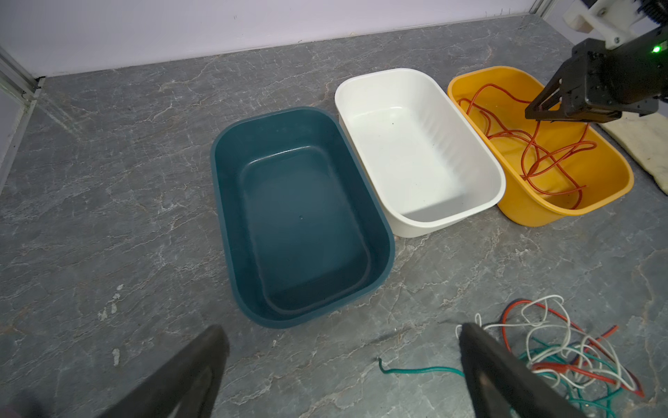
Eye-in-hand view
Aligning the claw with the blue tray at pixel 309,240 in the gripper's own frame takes 3.3 cm left and 8.5 cm down.
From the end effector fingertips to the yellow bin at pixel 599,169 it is 44.8 cm.
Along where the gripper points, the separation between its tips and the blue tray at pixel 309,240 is 19.1 cm.
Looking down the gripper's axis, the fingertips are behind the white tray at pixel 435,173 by 28.2 cm.
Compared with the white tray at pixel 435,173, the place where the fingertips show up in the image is lower.
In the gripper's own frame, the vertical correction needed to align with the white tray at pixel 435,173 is 3.3 cm down.
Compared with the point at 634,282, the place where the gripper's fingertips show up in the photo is lower.
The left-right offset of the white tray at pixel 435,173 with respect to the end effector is 15.4 cm right.
